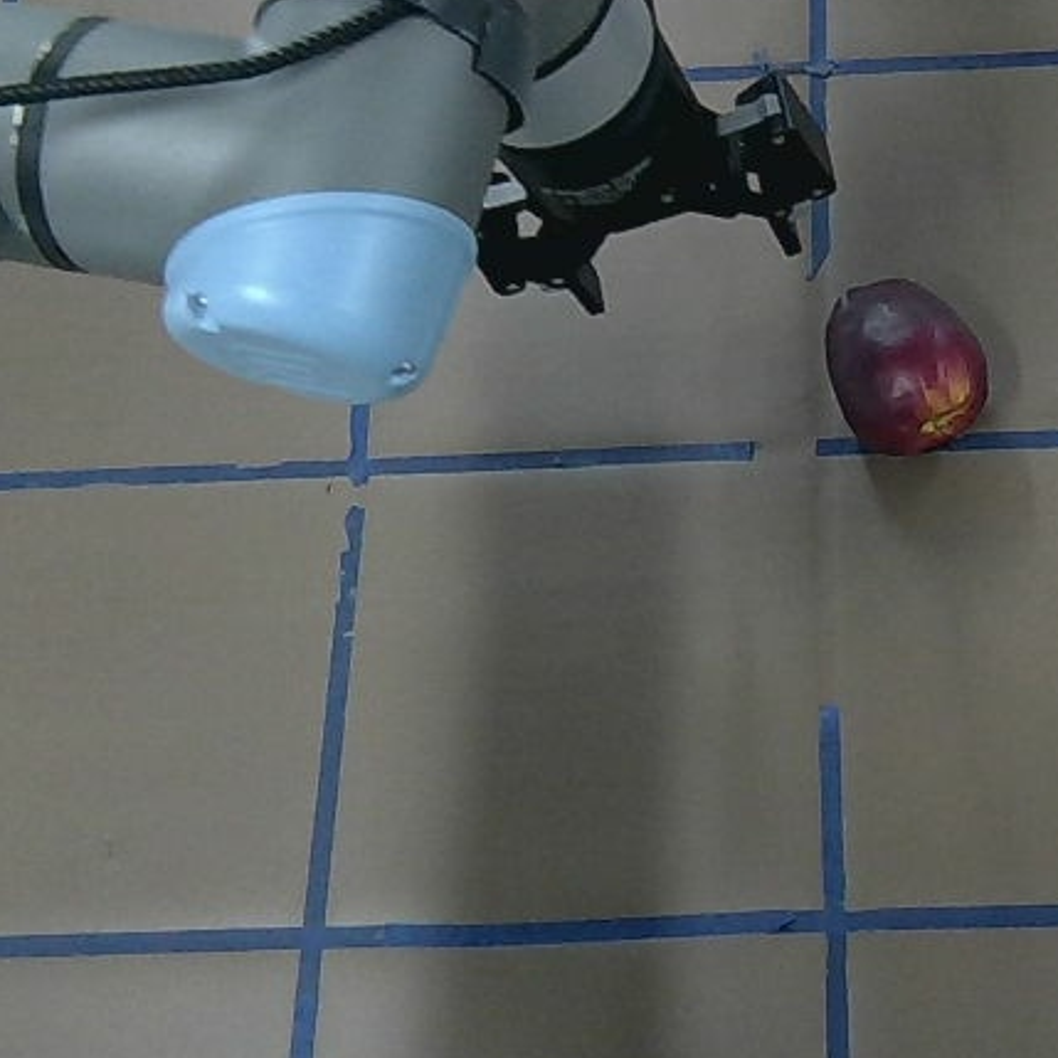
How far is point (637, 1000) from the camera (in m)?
0.773
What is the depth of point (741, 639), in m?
0.841
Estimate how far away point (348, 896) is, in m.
0.803
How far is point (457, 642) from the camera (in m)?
0.850
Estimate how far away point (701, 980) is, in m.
0.775
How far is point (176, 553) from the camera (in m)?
0.879
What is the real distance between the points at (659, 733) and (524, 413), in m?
0.190
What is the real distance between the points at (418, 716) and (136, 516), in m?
0.193
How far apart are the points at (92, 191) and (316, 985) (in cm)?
44.5
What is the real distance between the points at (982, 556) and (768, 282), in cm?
19.1
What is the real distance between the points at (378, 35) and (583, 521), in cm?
42.9
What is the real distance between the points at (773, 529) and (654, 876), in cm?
18.2
